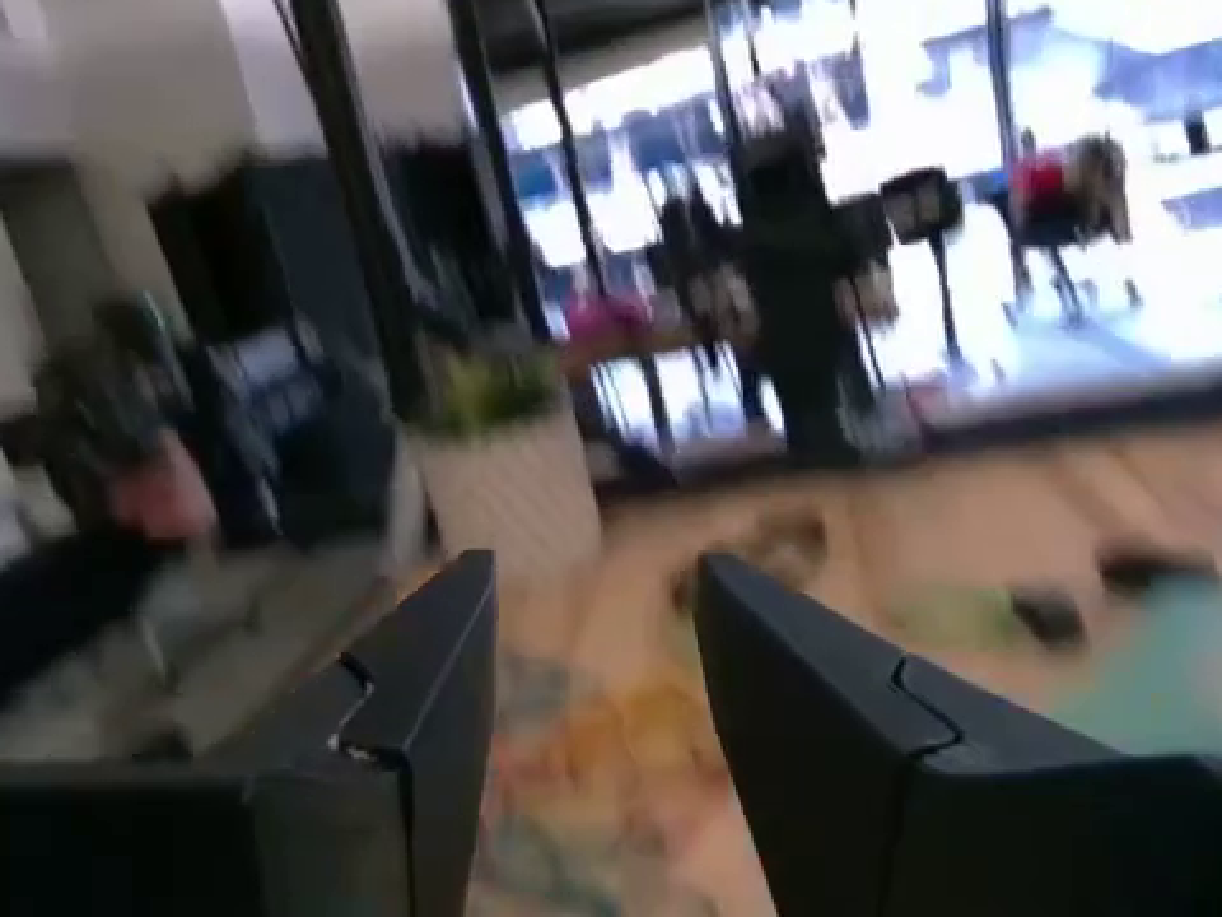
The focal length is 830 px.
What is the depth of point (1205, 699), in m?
0.357
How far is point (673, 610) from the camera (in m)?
0.557
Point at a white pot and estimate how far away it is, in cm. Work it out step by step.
Position in the image: (507, 480)
Opposite edges: (437, 517), (588, 481)
Size in pixels = sqrt((588 - 437)^2 + (517 - 481)^2) = 155 px
True size ≈ 12.2 cm
Depth = focal length * true size / size in pixels = 830 * 12.2 / 155 = 65.3 cm
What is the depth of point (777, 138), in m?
0.568
